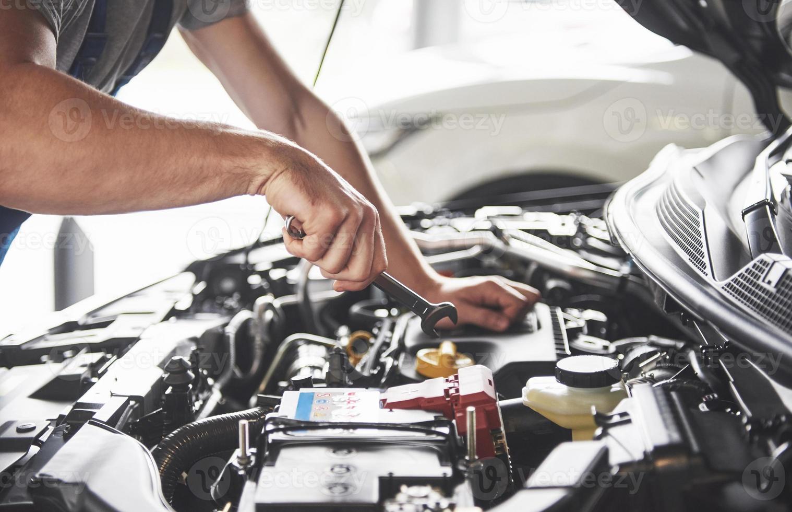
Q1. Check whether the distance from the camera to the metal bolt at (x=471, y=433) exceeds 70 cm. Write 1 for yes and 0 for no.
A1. 1

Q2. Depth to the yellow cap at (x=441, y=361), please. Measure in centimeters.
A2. 114.1 cm

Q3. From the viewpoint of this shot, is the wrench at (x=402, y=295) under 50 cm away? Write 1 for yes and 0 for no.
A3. 0

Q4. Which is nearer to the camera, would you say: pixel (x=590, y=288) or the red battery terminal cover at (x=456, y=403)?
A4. The red battery terminal cover at (x=456, y=403)

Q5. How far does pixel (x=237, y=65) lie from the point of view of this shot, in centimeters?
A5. 139.3 cm

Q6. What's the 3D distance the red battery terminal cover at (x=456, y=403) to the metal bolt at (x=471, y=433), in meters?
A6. 0.079 m

